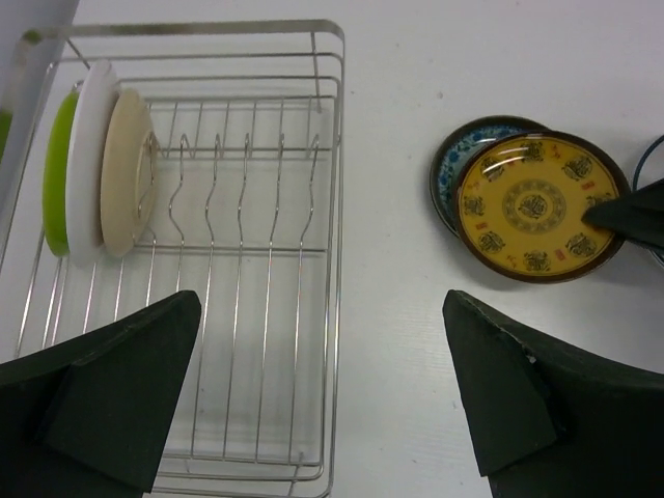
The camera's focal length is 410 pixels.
Ignoring sideways offset, the white plate at (x=100, y=90) is ahead of the fingertips along the tool axis by 201 mm.
The Euclidean distance from the gripper fingertips to the lime green plate at (x=58, y=142) is 282 mm.
In this image, the depth of the pale plate at (x=130, y=153) is roughly 336 mm.
Counting only the direction the gripper points, the yellow-brown patterned plate at (x=526, y=189) is ahead of the jaw tips by 215 mm.
